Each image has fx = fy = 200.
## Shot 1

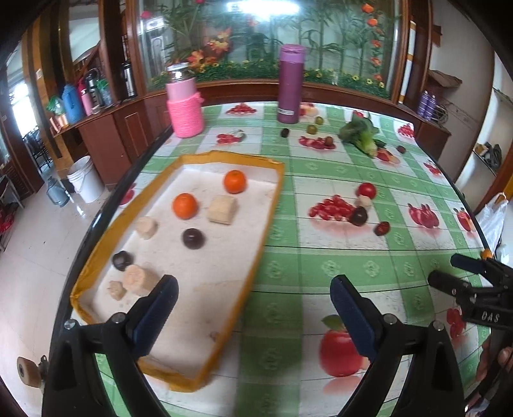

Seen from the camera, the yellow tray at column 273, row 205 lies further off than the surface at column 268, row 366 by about 71 millimetres.
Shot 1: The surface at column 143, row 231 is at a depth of 233 millimetres.
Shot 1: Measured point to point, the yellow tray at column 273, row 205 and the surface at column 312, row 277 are 93 millimetres apart.
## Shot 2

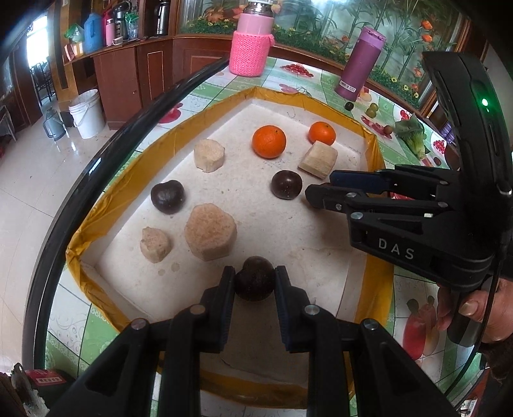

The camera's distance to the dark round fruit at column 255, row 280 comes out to 112 millimetres.
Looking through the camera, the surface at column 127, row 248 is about 124 millimetres away.
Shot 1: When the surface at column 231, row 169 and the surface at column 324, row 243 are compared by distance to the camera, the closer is the surface at column 324, row 243.
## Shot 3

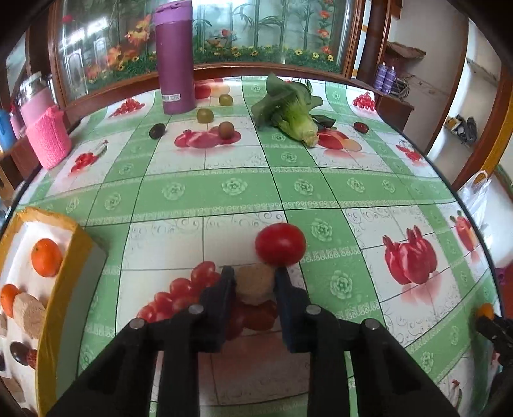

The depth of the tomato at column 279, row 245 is 119 millimetres.
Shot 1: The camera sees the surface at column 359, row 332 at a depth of 69 millimetres.
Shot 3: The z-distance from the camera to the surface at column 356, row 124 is 295 millimetres.
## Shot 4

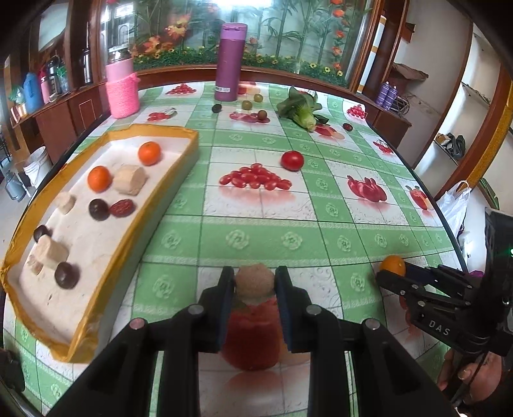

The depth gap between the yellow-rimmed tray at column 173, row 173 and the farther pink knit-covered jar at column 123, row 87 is 94 millimetres.
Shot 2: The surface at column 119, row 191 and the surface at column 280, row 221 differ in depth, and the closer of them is the surface at column 119, row 191.
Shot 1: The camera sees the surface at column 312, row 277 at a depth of 209 millimetres.
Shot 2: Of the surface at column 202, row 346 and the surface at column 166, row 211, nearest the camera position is the surface at column 202, row 346.
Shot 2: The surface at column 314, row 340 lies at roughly 60 millimetres from the camera.
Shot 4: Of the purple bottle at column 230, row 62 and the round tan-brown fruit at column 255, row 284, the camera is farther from the purple bottle.
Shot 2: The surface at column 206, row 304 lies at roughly 81 millimetres from the camera.
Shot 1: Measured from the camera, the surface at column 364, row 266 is 215 millimetres away.
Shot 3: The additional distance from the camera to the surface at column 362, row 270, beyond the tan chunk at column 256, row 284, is 25 millimetres.
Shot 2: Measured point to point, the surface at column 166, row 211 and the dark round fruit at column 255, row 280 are 82 millimetres apart.
